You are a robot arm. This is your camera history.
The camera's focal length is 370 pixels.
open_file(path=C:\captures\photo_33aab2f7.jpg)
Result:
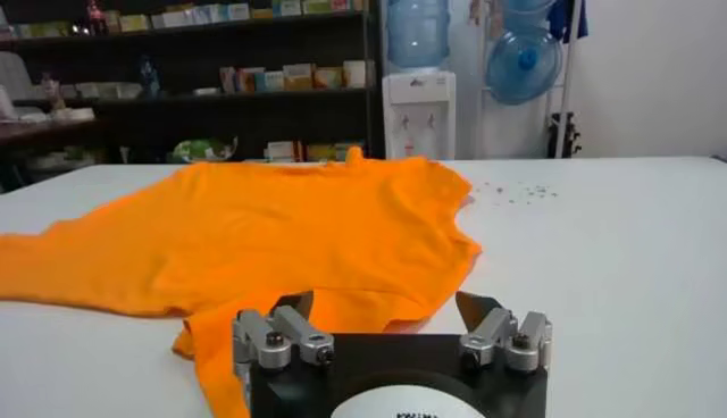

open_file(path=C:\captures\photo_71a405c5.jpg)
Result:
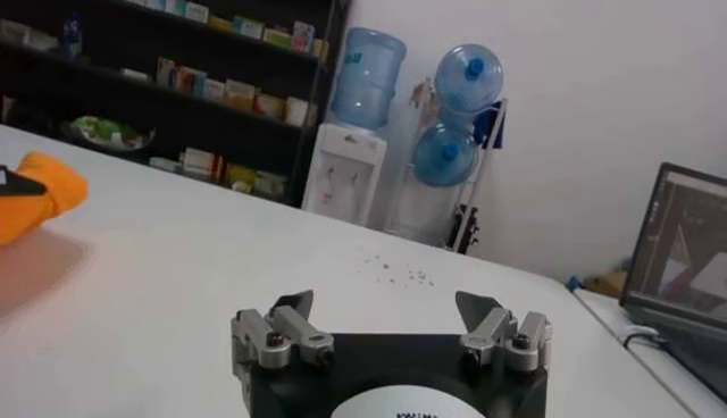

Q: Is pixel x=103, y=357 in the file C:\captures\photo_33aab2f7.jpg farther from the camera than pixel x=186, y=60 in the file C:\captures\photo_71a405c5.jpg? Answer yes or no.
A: No
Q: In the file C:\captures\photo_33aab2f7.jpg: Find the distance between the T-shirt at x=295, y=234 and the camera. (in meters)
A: Approx. 0.4 m
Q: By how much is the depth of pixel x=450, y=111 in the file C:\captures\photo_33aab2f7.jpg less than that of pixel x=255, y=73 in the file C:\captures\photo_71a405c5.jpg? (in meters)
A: 0.3 m
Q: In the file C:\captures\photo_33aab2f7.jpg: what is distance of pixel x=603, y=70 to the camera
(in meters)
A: Approx. 1.7 m
